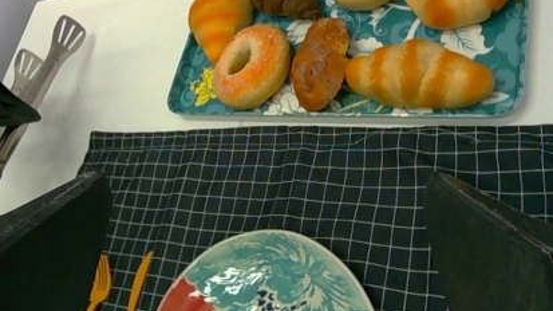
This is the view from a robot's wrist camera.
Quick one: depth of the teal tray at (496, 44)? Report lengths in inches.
~18.2 inches

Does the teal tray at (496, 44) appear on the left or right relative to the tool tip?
right

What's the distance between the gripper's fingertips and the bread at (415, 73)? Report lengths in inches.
~13.0 inches

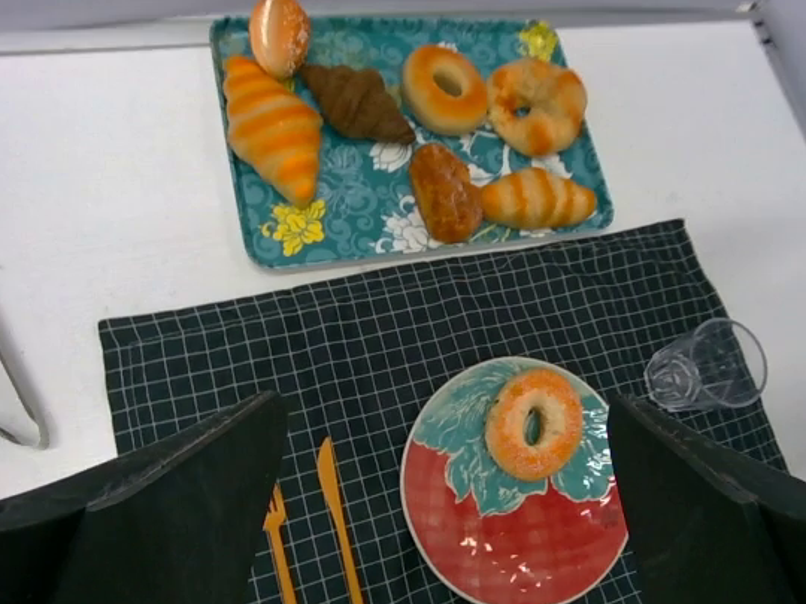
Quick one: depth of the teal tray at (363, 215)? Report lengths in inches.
~21.8 inches

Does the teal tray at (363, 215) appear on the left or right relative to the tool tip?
left

